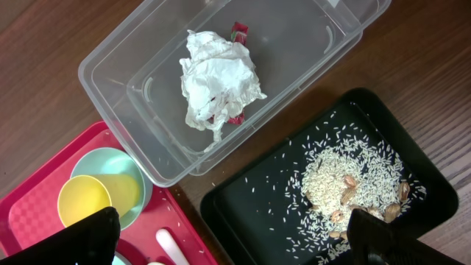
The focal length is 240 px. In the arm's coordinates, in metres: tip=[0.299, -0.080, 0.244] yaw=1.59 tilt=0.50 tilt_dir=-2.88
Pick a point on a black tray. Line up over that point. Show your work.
Black tray: pixel (239, 221)
Going straight down, the gripper lands at: (257, 165)
Gap right in the picture ≈ -0.027 m
Gap up in the picture ≈ -0.083 m
Picture right, in the arm's axes = (cos(yaw), sin(yaw)) = (cos(1.59), sin(1.59)) = (-0.019, 1.000)
Picture up, in the arm's axes = (-sin(yaw), cos(yaw)) = (-1.000, -0.019)
Move = gap right * picture right + gap up * picture up = -0.027 * (-0.019, 1.000) + (-0.083) * (-1.000, -0.019) = (0.084, -0.025) m
New position = tip + move = (0.299, -0.080) + (0.084, -0.025) = (0.383, -0.105) m
Distance to move = sqrt(0.084^2 + (-0.025)^2) = 0.088 m
Lined up before moving (within 0.02 m)? 0.088 >= 0.02, so no
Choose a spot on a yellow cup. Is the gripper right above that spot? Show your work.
Yellow cup: pixel (92, 192)
Going straight down, the gripper lands at: (257, 165)
Gap right in the picture ≈ -0.223 m
Gap up in the picture ≈ -0.036 m
Picture right, in the arm's axes = (cos(yaw), sin(yaw)) = (cos(1.59), sin(1.59)) = (-0.019, 1.000)
Picture up, in the arm's axes = (-sin(yaw), cos(yaw)) = (-1.000, -0.019)
Move = gap right * picture right + gap up * picture up = -0.223 * (-0.019, 1.000) + (-0.036) * (-1.000, -0.019) = (0.040, -0.222) m
New position = tip + move = (0.299, -0.080) + (0.040, -0.222) = (0.339, -0.302) m
Distance to move = sqrt(0.040^2 + (-0.222)^2) = 0.226 m
Lined up (within 0.02 m)? 0.226 >= 0.02, so no
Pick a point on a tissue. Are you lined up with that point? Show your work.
Tissue: pixel (219, 78)
Going straight down, the gripper lands at: (257, 165)
Gap right in the picture ≈ -0.048 m
Gap up in the picture ≈ 0.116 m
Picture right, in the arm's axes = (cos(yaw), sin(yaw)) = (cos(1.59), sin(1.59)) = (-0.019, 1.000)
Picture up, in the arm's axes = (-sin(yaw), cos(yaw)) = (-1.000, -0.019)
Move = gap right * picture right + gap up * picture up = -0.048 * (-0.019, 1.000) + 0.116 * (-1.000, -0.019) = (-0.115, -0.050) m
New position = tip + move = (0.299, -0.080) + (-0.115, -0.050) = (0.184, -0.130) m
Distance to move = sqrt((-0.115)^2 + (-0.050)^2) = 0.125 m
Lined up (within 0.02 m)? 0.125 >= 0.02, so no
